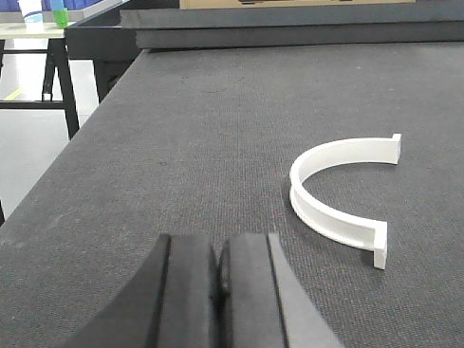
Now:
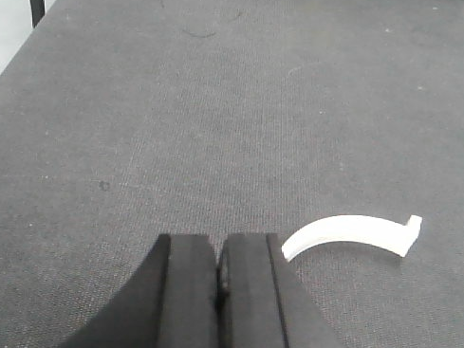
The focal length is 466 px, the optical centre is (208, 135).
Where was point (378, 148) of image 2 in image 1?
[364, 120]
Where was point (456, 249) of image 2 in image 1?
[438, 155]
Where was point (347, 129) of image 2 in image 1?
[338, 115]
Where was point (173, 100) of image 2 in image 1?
[202, 121]
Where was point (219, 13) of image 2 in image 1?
[226, 80]
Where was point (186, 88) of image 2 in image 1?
[210, 115]
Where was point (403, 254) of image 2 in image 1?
[394, 161]
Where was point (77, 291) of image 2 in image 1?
[156, 207]
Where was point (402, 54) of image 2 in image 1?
[373, 76]
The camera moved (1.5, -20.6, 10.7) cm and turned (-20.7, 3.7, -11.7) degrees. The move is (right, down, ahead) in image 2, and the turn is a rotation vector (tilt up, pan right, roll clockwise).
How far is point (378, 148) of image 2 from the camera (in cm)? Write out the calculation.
Match in image 1: (364, 120)
Lens distortion: small
Without the rotation = (364, 120) rotated by (20.7, -3.7, 11.7) degrees = (358, -23)
Shift in y = -23 - 148 = -171 px
Pixels from centre = -23 - 135 = -158 px
Depth = (focal length * move down - pixels from centre * move ahead) / shift = (466 * (-20.6) - (-158) * 10.7) / (-171) = (-9599.6 - (-1690.6)) / (-171) = -7909 / (-171) = 46.3 cm
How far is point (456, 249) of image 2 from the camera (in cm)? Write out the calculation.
Match in image 1: (438, 155)
Lens distortion: small
Without the rotation = (438, 155) rotated by (20.7, -3.7, 11.7) degrees = (417, 29)
Shift in y = 29 - 249 = -220 px
Pixels from centre = 29 - 135 = -106 px
Depth = (focal length * move down - pixels from centre * move ahead) / shift = (466 * (-20.6) - (-106) * 10.7) / (-220) = (-9599.6 - (-1134.2)) / (-220) = -8465.4 / (-220) = 38.5 cm
